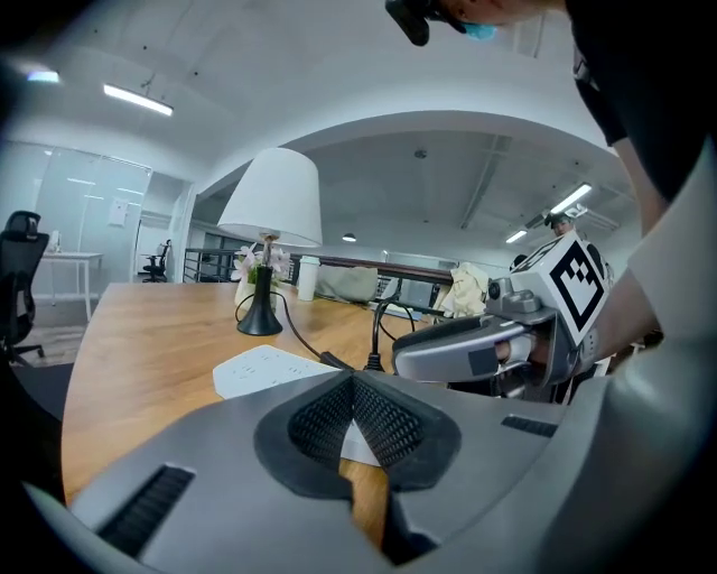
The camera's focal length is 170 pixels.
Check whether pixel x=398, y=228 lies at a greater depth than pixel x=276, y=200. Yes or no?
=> yes
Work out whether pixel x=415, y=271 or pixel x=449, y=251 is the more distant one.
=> pixel x=449, y=251
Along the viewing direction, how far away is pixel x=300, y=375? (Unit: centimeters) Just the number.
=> 16
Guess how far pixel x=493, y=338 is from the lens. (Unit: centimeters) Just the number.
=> 9
